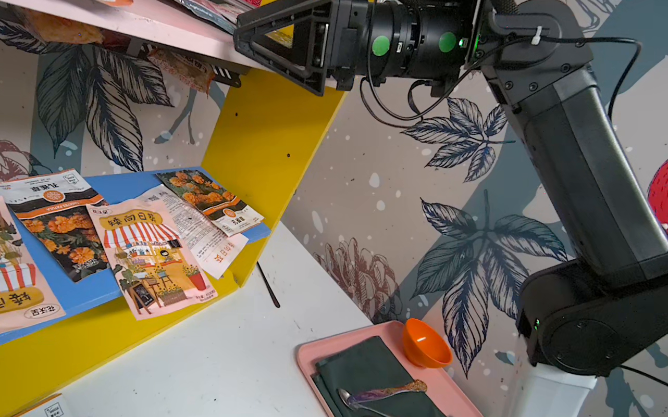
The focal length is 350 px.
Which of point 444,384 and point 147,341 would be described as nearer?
point 147,341

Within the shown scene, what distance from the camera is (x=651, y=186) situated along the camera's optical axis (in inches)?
26.76

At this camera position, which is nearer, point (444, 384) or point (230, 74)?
point (230, 74)

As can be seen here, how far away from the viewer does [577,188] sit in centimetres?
33.7

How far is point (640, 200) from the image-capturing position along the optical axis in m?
0.33

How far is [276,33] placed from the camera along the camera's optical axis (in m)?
0.34

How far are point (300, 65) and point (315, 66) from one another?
3.4 cm

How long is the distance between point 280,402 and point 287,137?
0.40 metres

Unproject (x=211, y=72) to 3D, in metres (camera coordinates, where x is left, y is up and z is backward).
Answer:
(0.182, 0.186, -0.501)

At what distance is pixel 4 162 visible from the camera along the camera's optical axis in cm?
50.0

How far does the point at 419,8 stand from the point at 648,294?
286 millimetres

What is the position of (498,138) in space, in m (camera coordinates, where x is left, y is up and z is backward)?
(-0.313, 0.127, -0.791)

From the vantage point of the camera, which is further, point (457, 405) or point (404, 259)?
point (404, 259)

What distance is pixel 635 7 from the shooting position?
68.9cm

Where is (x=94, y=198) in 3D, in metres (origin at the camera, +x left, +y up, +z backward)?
(0.324, 0.014, -0.424)

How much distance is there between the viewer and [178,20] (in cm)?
26.3

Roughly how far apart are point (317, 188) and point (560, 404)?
74.8cm

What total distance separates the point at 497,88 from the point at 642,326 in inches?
8.39

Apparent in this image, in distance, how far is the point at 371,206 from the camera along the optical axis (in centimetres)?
94.0

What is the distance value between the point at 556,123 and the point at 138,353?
53.2 centimetres

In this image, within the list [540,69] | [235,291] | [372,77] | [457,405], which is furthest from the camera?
[457,405]

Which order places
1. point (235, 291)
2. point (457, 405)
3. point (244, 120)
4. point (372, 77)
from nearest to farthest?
point (372, 77) → point (244, 120) → point (235, 291) → point (457, 405)

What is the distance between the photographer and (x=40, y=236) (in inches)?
13.12
